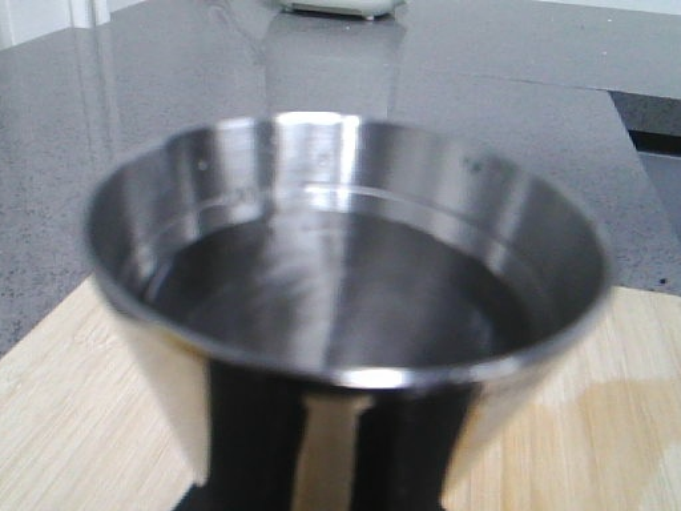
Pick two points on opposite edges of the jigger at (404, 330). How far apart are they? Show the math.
Physical span ≈ 5.6 cm
Edges: (171, 426), (606, 247)
Span in pixels = √((606 − 171)² + (426 − 247)²) = 470 px
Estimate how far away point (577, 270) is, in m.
0.09
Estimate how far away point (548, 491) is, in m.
0.21
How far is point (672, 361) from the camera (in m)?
0.28
